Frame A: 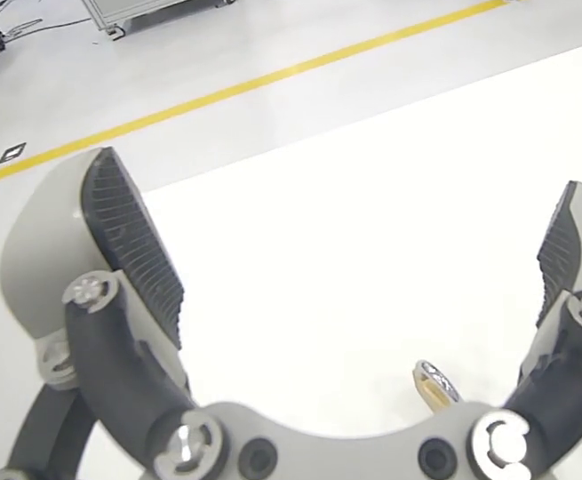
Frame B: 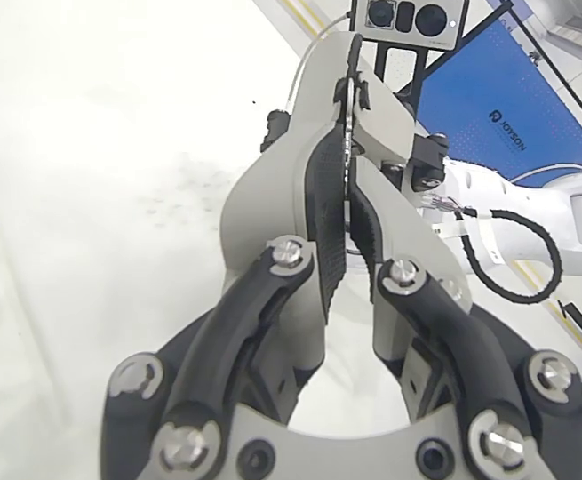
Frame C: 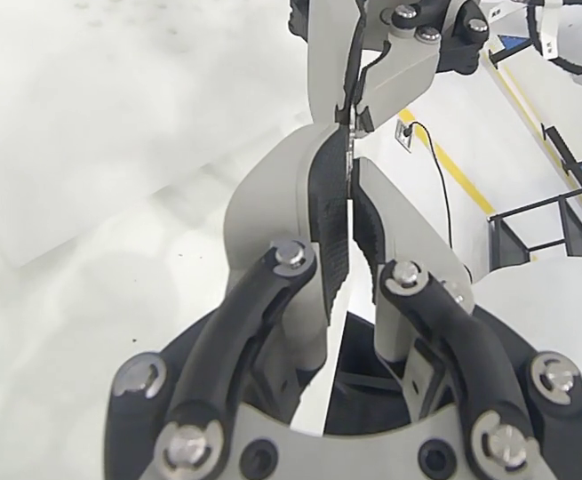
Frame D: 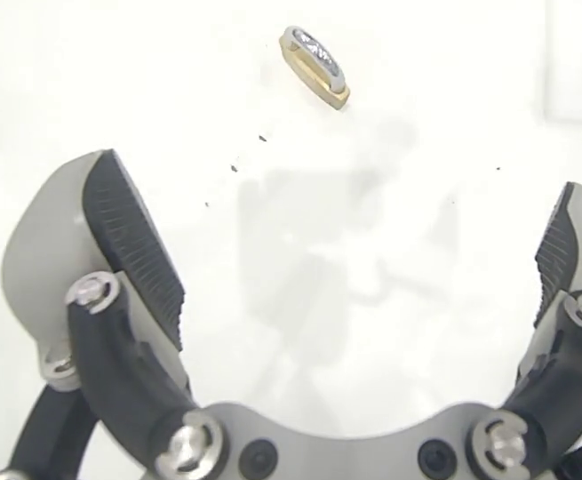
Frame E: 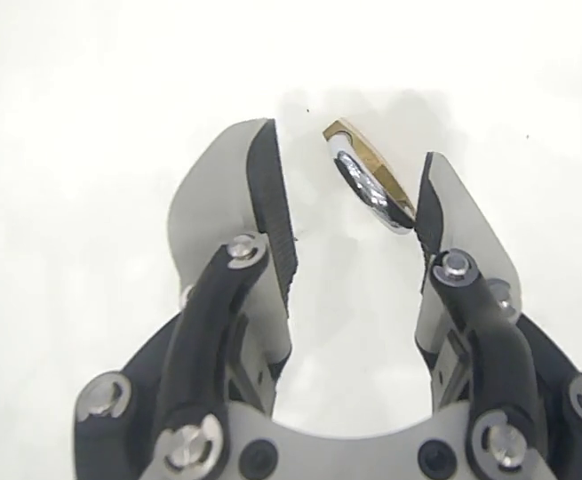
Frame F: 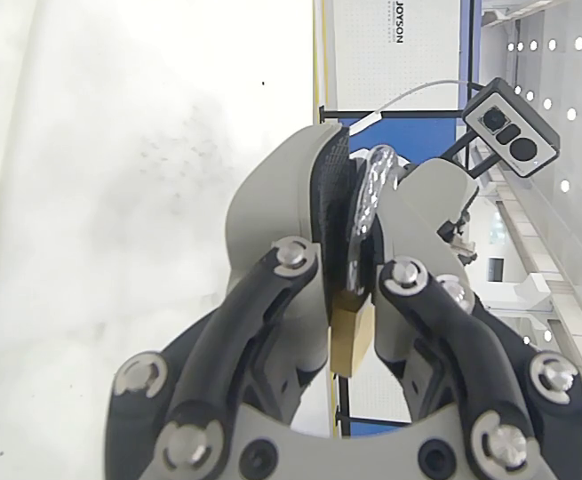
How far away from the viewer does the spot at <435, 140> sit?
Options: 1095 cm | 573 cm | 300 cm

300 cm

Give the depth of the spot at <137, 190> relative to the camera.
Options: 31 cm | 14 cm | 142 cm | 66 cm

31 cm

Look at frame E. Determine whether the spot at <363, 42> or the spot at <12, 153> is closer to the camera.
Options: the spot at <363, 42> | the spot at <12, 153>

the spot at <363, 42>

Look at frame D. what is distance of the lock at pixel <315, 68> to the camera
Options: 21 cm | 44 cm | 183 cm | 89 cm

21 cm

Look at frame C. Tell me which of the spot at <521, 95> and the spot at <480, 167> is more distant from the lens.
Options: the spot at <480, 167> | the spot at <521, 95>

the spot at <521, 95>

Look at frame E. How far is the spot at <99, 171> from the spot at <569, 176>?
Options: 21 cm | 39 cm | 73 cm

21 cm

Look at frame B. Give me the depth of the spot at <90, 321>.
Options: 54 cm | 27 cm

27 cm

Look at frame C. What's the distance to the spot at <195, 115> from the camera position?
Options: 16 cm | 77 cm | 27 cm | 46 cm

27 cm

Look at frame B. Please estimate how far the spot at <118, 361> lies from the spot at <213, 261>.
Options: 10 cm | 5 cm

10 cm

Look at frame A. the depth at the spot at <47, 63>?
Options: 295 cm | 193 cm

295 cm

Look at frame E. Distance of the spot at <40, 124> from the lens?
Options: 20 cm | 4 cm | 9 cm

20 cm

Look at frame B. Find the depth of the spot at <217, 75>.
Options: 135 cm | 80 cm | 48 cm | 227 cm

48 cm

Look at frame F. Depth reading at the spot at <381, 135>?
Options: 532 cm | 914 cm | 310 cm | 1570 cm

310 cm

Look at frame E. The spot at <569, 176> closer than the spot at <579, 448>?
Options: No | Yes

No

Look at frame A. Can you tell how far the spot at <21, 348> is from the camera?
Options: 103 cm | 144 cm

144 cm

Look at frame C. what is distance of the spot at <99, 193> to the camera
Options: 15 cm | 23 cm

23 cm

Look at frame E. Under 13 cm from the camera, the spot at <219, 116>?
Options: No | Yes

No

